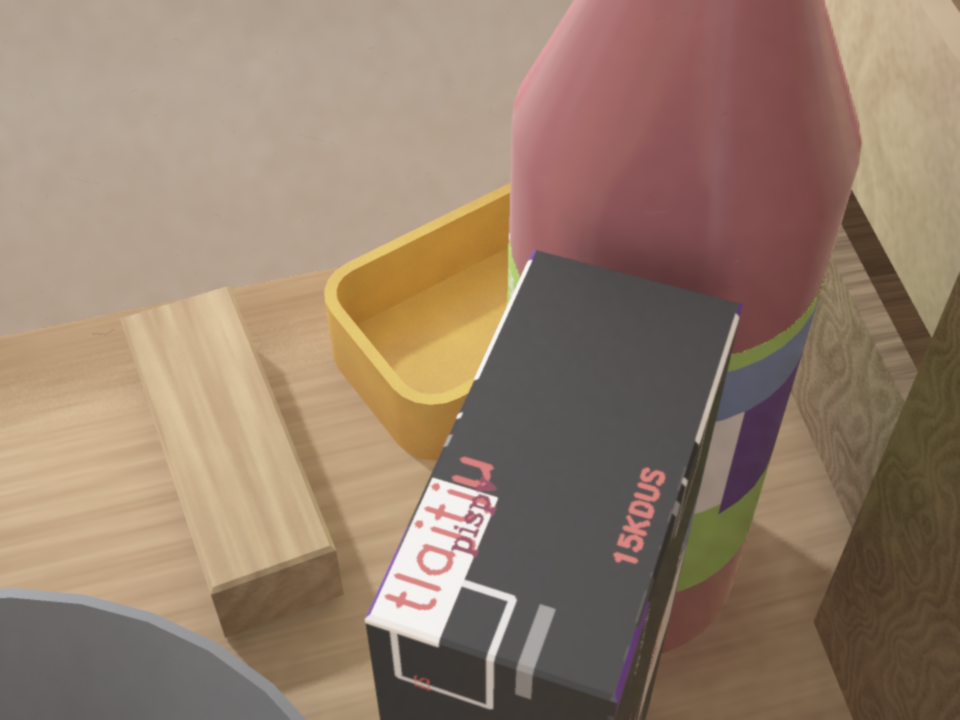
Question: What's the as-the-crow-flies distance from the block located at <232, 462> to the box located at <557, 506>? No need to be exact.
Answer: 22 centimeters

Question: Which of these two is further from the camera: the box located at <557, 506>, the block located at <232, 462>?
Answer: The block

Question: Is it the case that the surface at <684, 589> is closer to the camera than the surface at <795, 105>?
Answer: No

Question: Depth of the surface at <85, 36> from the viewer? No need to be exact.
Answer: 60 centimeters

